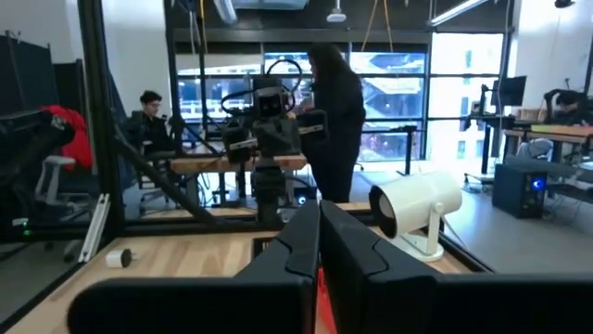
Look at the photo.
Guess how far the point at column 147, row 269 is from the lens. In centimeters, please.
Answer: 56.2 cm
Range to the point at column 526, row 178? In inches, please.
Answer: 109.5 in
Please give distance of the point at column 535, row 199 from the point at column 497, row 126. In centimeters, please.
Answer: 103.0 cm
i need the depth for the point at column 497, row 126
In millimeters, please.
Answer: 3493 mm
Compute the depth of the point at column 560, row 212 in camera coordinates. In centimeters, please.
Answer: 293.1 cm
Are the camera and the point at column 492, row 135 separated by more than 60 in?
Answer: yes
